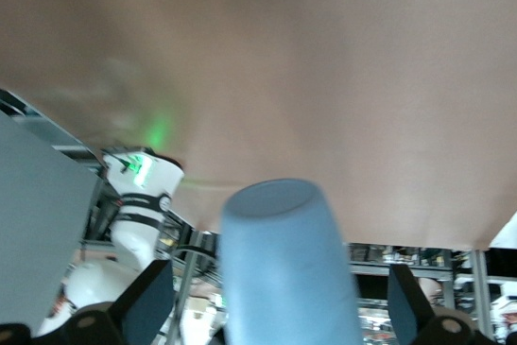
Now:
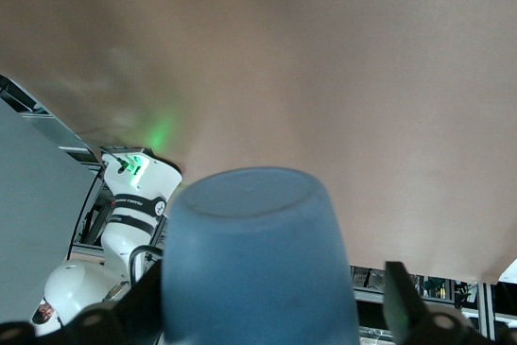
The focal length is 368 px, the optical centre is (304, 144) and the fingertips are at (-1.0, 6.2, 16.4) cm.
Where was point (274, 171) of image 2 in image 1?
[287, 182]
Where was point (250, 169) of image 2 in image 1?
[271, 181]
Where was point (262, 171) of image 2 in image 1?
[279, 182]
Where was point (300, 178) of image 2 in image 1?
[305, 185]
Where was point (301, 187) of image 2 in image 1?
[306, 191]
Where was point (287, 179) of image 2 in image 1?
[296, 186]
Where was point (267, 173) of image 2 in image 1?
[282, 183]
